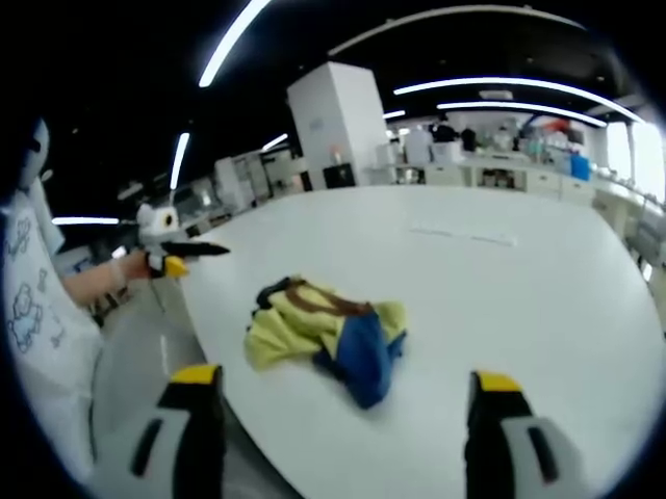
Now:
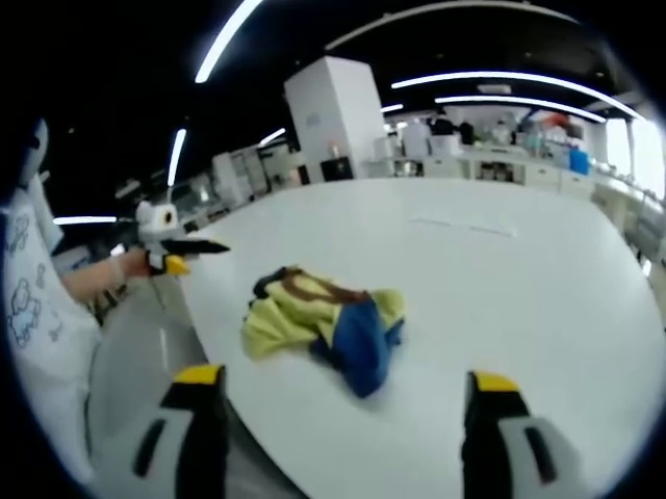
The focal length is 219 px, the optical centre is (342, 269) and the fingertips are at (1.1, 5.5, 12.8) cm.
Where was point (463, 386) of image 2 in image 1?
[466, 388]
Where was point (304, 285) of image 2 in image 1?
[307, 296]
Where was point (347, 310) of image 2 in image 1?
[350, 322]
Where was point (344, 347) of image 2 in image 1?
[348, 359]
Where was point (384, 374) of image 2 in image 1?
[386, 387]
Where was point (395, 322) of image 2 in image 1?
[397, 335]
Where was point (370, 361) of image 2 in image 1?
[373, 374]
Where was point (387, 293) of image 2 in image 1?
[390, 306]
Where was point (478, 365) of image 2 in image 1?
[480, 366]
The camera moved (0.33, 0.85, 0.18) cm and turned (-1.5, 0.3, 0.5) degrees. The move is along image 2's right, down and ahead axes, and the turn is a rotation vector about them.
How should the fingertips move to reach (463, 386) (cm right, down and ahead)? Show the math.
Same point in image 1: (466, 388)
Lens distortion: too large to triangulate
Estimated depth: about 18.2 cm
Right of the camera: about 12.9 cm
Down from the camera: about 12.5 cm
From the fingertips = (right, down, depth) - fingertips = (12.9, 12.5, 18.2) - (1.1, 5.5, 12.8) = (11.8, 7.0, 5.4) cm
Is that point where the fingertips would close? no
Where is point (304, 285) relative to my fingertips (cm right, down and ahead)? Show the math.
Same point in image 1: (307, 296)
Lens distortion: small
With the camera's turn undone = (307, 296) rotated by (1.5, -0.3, -0.5) degrees = (306, 291)
Disparity in y = 291 - 285 = 6 px, too small to triangulate
Estimated depth: about 33.3 cm
Right of the camera = (x - centre x) * depth / focal length = (304 - 342) * 33.3 / 219 = -5.8 cm
Down from the camera = (y - centre y) * depth / focal length = (285 - 269) * 33.3 / 219 = 2.4 cm
From the fingertips = (right, down, depth) - fingertips = (-5.8, 2.4, 33.3) - (1.1, 5.5, 12.8) = (-6.9, -3.1, 20.5) cm
Is that point where the fingertips would close? no
